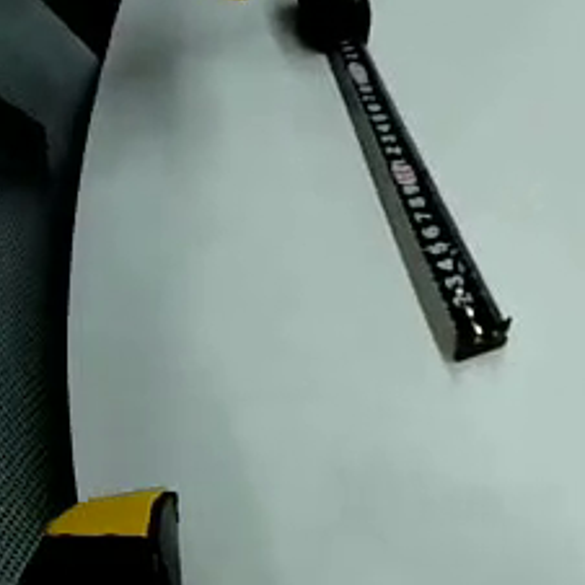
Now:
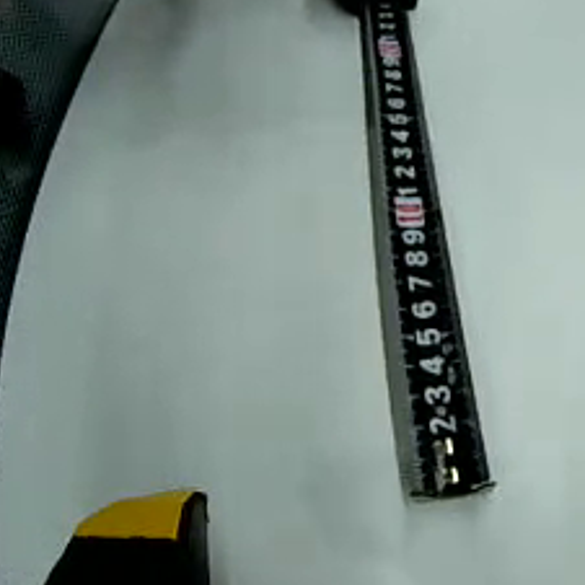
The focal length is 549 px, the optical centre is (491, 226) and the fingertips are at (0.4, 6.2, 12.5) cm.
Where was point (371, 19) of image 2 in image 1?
[338, 53]
